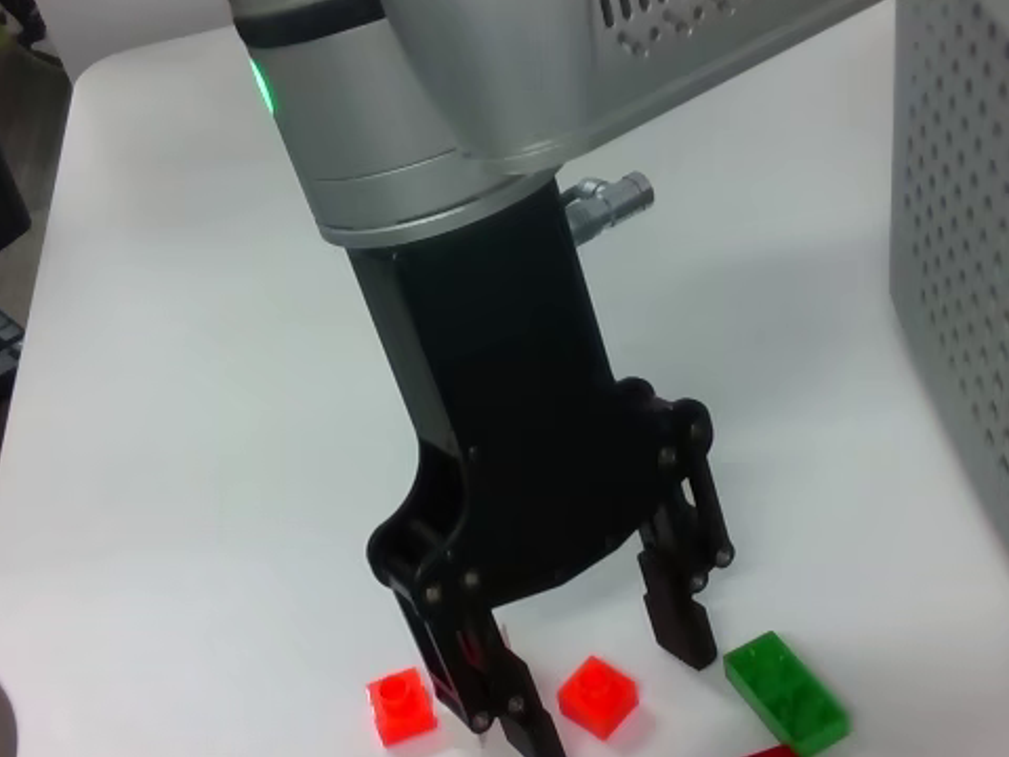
From this photo, how wide is the small red block?
Approximately 0.019 m.

